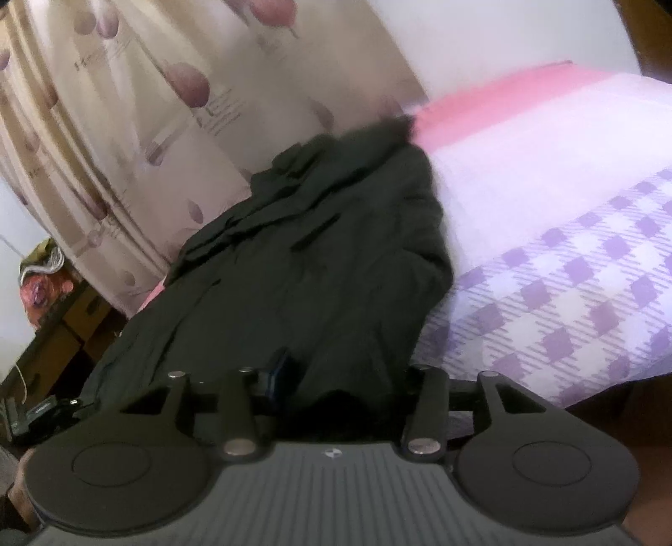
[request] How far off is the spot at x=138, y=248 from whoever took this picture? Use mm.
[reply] about 908 mm
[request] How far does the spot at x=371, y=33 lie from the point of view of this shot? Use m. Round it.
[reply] about 0.49 m
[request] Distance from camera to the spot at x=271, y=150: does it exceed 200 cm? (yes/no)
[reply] no
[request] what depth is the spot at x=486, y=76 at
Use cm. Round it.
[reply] about 51 cm
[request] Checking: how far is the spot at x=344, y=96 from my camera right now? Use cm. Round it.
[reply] about 59 cm
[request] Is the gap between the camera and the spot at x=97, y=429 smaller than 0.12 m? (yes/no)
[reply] yes
